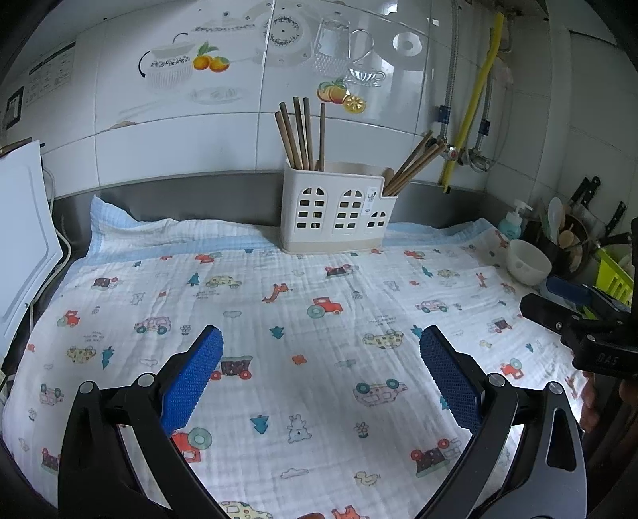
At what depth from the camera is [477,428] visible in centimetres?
5.2

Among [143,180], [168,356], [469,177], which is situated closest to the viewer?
[168,356]

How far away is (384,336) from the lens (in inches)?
10.88

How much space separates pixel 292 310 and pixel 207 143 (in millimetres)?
317

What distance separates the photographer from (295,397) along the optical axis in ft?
0.660

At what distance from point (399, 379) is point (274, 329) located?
0.150m

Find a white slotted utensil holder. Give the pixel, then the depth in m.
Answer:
(335, 210), 0.376 m

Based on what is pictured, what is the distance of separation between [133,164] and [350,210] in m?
0.406

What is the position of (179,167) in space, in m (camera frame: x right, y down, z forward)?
(-0.255, -0.163, 0.368)

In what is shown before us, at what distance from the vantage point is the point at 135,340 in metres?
0.211

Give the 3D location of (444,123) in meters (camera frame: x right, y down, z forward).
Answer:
(0.268, -0.295, 0.431)

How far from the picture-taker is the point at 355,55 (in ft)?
1.116

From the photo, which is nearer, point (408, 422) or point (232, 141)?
point (408, 422)

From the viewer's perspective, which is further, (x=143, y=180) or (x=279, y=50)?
(x=143, y=180)

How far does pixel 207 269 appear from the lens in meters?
0.340

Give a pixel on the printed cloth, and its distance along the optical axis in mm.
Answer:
(278,319), 282 mm

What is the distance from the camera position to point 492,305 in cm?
34.4

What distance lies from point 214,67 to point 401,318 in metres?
0.488

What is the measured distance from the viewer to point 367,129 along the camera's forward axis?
0.437 m
